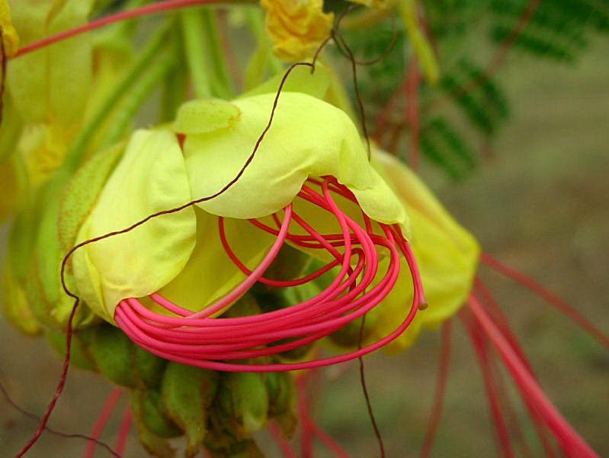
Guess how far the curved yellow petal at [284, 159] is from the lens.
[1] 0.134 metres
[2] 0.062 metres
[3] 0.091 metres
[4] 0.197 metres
1
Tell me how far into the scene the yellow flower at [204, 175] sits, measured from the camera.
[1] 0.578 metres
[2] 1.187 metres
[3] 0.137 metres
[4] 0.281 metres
3
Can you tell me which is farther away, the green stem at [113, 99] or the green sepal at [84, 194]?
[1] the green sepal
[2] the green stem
2
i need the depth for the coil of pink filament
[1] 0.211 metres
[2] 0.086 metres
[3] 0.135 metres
3
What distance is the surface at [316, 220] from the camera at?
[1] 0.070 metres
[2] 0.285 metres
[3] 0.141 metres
3
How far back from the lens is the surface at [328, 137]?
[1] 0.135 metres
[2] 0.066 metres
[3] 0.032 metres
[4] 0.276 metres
1
